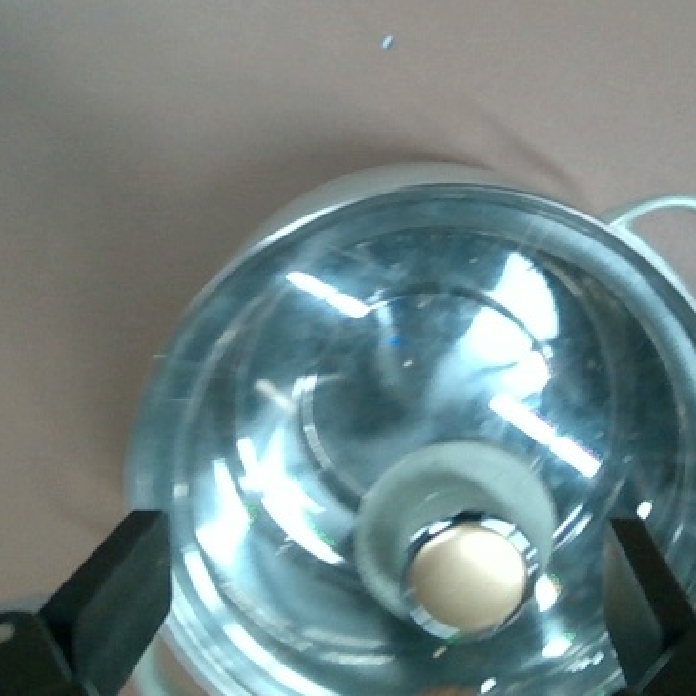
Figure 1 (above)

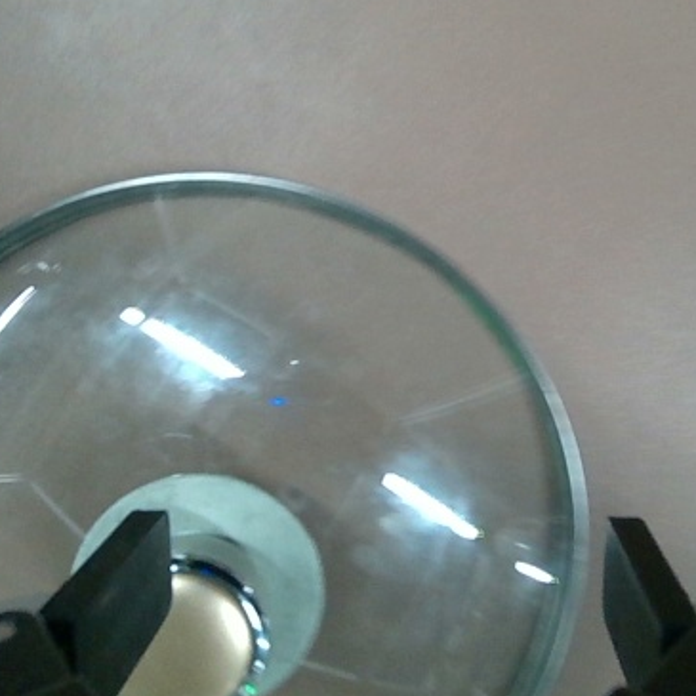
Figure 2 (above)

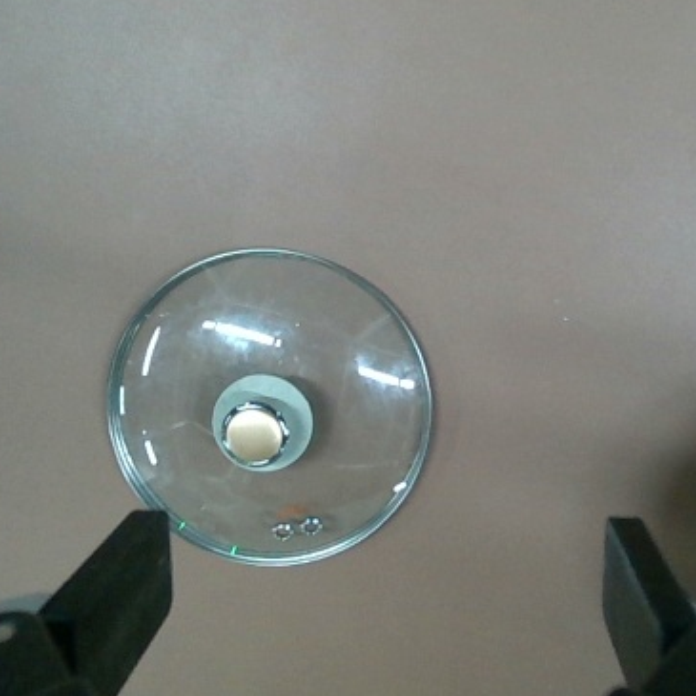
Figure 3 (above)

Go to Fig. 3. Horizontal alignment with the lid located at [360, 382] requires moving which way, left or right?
Left.
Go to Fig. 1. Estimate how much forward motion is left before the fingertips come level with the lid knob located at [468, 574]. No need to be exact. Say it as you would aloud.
Two inches.
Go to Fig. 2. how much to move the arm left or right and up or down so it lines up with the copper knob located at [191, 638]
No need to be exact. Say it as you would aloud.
Left by two inches, down by one inch.
